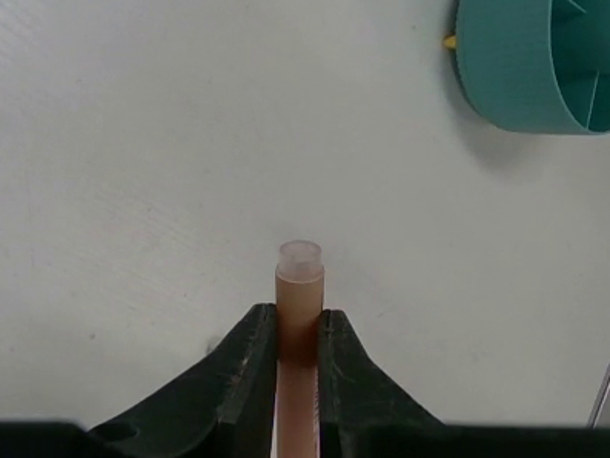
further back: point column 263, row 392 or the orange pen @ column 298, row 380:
orange pen @ column 298, row 380
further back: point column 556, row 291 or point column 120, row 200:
point column 556, row 291
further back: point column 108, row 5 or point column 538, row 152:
point column 538, row 152
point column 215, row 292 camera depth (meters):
0.363
